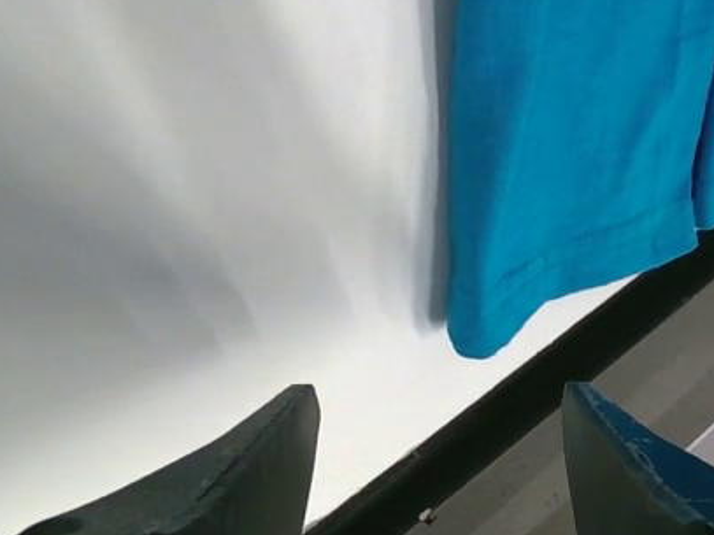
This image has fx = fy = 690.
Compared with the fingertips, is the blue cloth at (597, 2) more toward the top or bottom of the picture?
Top.
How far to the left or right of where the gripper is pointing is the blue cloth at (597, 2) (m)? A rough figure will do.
0.04 m right.
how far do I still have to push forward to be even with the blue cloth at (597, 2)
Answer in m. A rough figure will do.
0.09 m.
